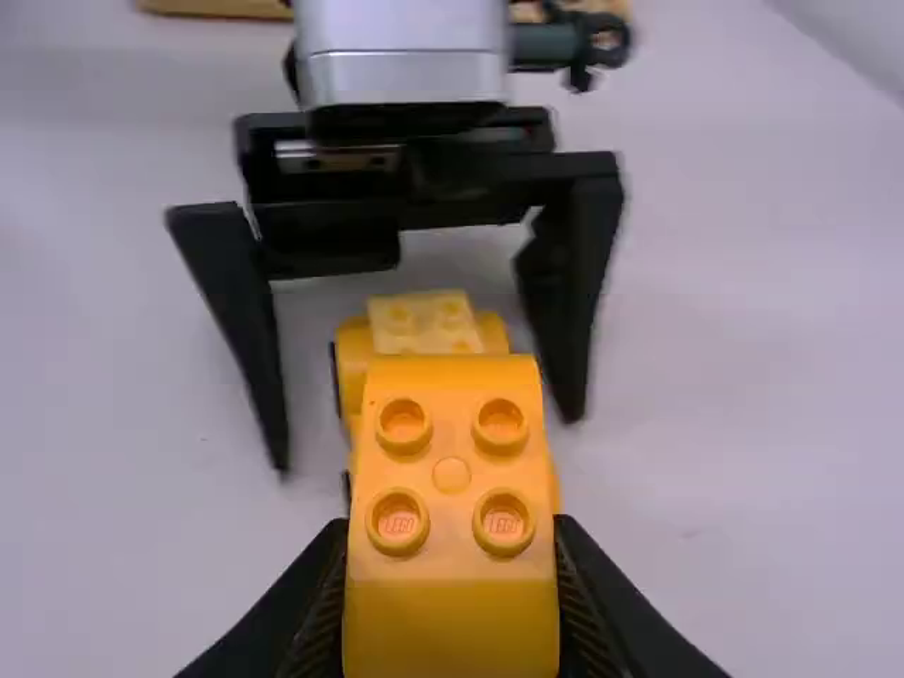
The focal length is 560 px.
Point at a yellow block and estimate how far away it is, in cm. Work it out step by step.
Location: (449, 575)
Endpoints: (351, 516), (551, 516)
Span in the image = 551 − 351 = 200 px
Actual span ≈ 3.3 cm
Distance from the camera = focal length × actual span / span in the image = 560 × 3.3 / 200 = 9.2 cm
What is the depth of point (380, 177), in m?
0.184
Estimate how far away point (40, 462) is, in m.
0.174
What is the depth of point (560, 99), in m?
0.361
